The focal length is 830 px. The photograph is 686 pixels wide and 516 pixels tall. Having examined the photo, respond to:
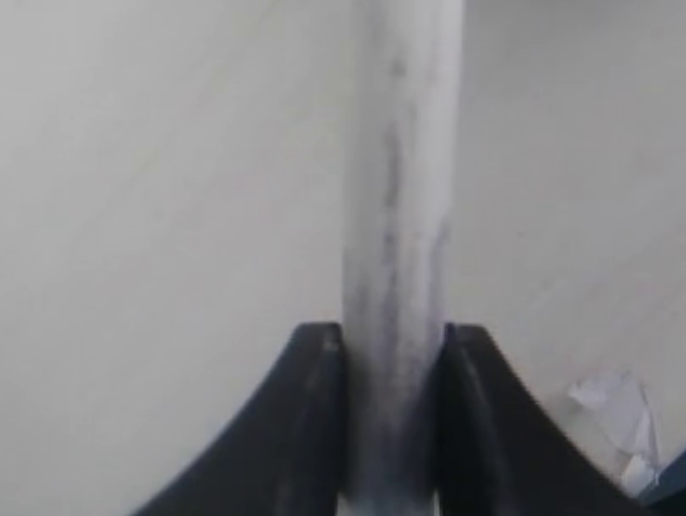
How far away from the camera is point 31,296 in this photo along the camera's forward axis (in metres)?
0.294

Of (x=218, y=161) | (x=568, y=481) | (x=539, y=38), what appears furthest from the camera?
(x=218, y=161)

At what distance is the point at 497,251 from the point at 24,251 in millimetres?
159

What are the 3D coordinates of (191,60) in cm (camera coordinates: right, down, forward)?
(-5.0, -6.5, 27.3)

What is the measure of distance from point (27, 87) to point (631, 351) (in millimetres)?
217

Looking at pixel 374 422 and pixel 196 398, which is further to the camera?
pixel 196 398

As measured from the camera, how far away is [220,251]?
0.282m

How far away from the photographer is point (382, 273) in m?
0.099

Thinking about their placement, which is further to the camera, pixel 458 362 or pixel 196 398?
pixel 196 398

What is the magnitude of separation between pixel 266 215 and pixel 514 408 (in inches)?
7.60

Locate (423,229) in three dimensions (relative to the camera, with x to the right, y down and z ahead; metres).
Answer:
(0.009, -0.003, 0.097)

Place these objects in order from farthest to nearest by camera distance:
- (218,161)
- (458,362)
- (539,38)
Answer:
(218,161)
(539,38)
(458,362)

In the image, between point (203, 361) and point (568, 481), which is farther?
point (203, 361)

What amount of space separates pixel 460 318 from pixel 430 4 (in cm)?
19.7

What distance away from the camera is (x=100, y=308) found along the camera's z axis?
0.291 meters

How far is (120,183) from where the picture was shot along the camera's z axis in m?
0.283

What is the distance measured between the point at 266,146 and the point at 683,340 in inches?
5.87

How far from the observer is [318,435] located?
90 millimetres

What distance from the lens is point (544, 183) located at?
0.264 m

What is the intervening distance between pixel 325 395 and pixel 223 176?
190 millimetres

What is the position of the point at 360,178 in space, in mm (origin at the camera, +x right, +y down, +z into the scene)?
(2, -9, 96)

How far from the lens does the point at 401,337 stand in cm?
10.1

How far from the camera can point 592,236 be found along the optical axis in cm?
26.5
